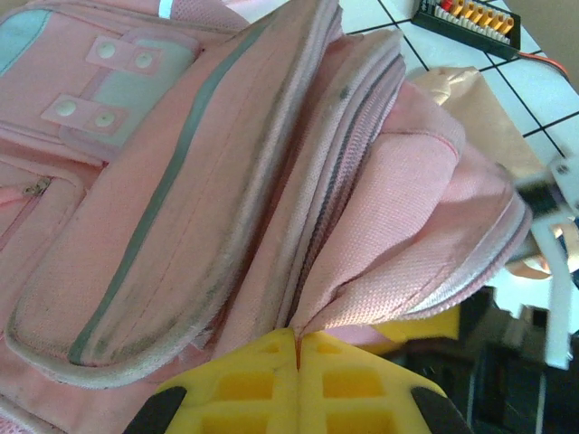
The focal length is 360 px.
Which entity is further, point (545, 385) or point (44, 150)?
point (44, 150)

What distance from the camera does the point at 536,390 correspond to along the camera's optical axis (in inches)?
4.54

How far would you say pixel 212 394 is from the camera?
63 mm

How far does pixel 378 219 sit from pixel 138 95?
26.0cm

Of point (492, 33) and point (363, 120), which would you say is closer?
point (363, 120)

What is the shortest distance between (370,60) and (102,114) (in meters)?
0.242

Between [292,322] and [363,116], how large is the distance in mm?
60

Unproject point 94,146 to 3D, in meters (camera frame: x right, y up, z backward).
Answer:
(-0.144, 0.054, -0.265)

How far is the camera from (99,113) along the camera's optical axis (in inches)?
10.93

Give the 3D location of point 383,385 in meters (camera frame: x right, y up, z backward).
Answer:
(0.018, -0.031, -0.067)

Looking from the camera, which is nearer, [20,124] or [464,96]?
[20,124]

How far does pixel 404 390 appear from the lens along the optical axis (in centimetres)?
6.3

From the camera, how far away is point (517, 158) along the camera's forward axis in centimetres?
37.1

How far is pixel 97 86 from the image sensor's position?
28.9 cm

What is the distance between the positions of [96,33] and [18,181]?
0.154m

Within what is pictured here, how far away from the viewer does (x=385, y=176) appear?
3.79 inches

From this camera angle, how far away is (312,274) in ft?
0.289
